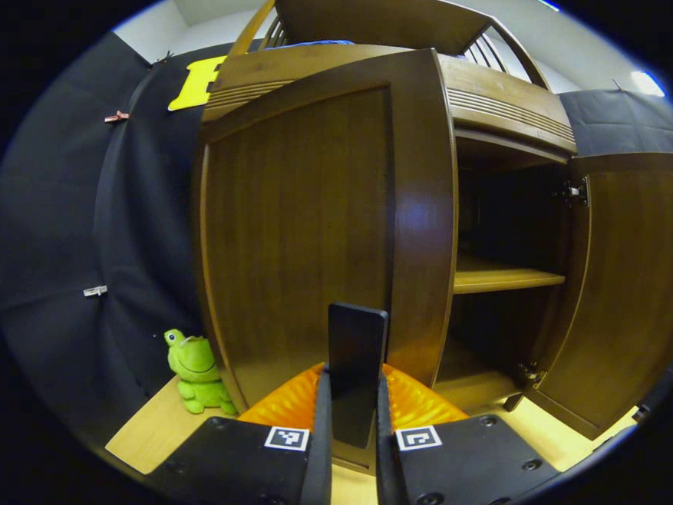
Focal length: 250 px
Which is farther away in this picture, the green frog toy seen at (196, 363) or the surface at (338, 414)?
the green frog toy seen at (196, 363)
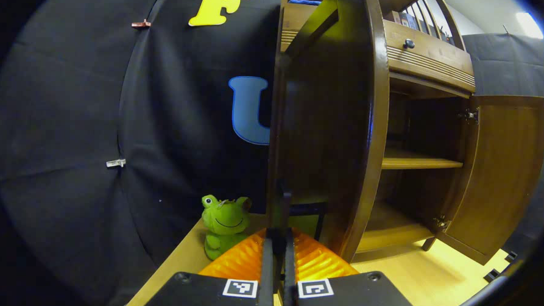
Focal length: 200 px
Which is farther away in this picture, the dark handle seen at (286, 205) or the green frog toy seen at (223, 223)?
the green frog toy
